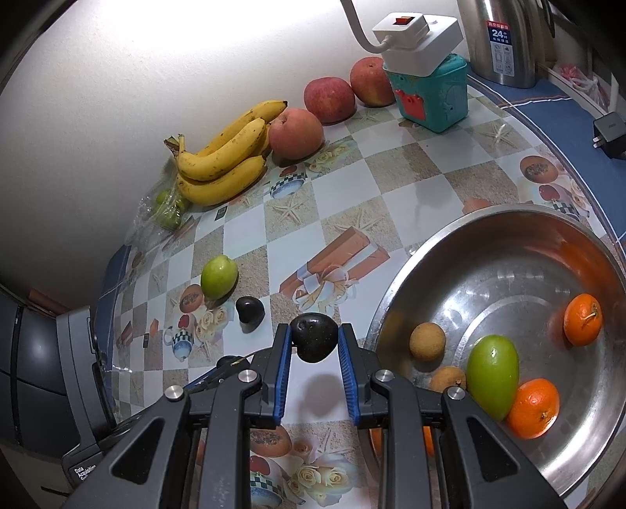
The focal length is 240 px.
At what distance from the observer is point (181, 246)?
1.156ft

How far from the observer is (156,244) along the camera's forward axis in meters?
0.422

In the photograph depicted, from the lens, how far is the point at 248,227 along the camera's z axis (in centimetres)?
28.8

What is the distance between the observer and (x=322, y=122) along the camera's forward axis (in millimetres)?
306

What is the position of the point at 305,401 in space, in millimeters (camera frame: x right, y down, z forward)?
(-5, 109, 176)

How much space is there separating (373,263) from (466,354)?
4.20 inches

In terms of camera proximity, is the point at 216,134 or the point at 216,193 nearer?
the point at 216,193

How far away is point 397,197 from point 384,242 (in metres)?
0.050

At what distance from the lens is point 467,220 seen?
0.140 meters

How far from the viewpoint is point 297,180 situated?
282mm

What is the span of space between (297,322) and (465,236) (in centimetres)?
12.8

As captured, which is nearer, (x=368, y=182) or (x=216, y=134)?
(x=368, y=182)

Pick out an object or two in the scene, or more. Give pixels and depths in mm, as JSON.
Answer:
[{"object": "green oval fruit", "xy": [492, 376], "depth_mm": 98}, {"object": "wide stainless steel bowl", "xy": [489, 219], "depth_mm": 134}, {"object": "teal plastic box", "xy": [434, 91], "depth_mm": 169}]

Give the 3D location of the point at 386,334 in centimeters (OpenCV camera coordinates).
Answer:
(4.8, 4.2, 14.5)

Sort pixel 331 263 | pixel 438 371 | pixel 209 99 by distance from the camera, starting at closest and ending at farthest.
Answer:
pixel 438 371 → pixel 331 263 → pixel 209 99

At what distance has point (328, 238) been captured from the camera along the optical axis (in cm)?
22.9

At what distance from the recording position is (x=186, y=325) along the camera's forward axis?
279mm

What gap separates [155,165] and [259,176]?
285mm
